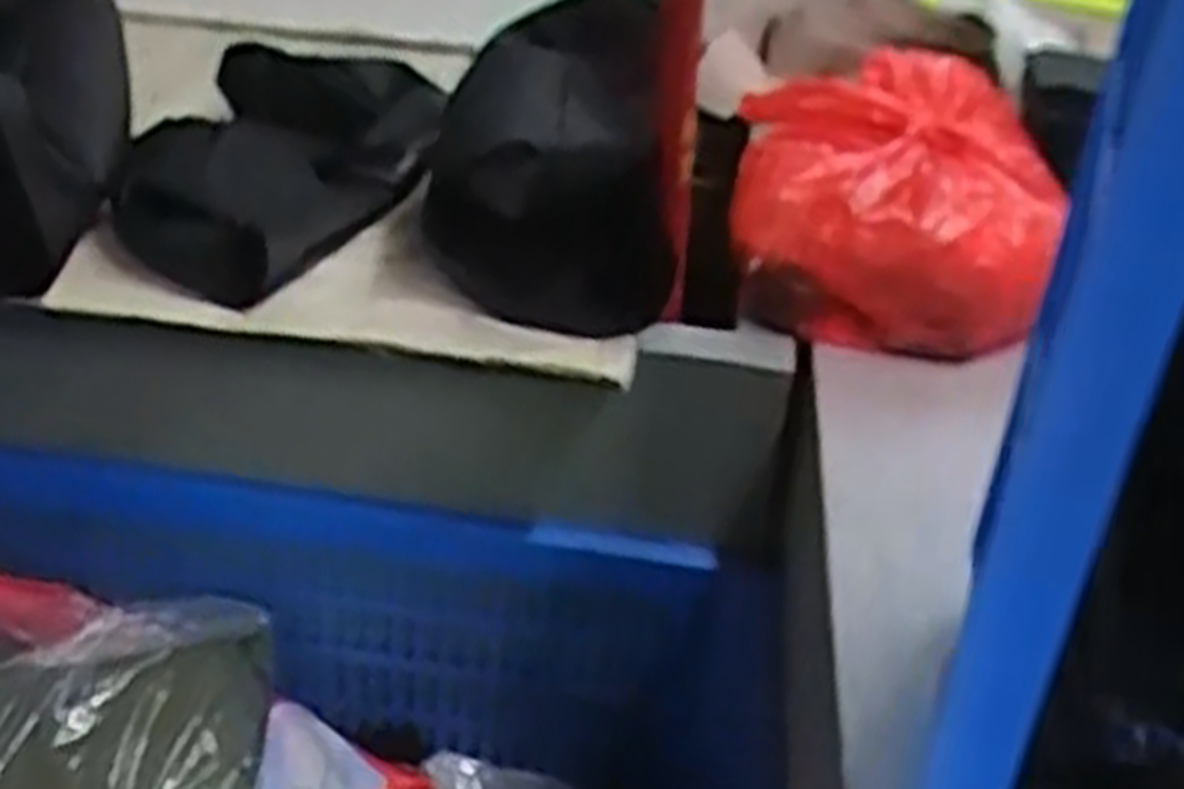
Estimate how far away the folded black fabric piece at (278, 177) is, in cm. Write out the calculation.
Endpoints: (174, 283), (397, 61)
Real size ≈ 19.6 cm
Apparent size = √((397 − 174)² + (283 − 61)²) = 315 px
Focal length ≈ 1440 px
Distance from the camera = focal length × real size / apparent size = 1440 × 19.6 / 315 = 89.6 cm
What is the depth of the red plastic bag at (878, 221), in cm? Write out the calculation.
Endpoints: (730, 209), (1068, 207)
Real size ≈ 20.8 cm
Apparent size = √((1068 − 730)² + (209 − 207)²) = 338 px
Distance from the camera = focal length × real size / apparent size = 1440 × 20.8 / 338 = 88.6 cm
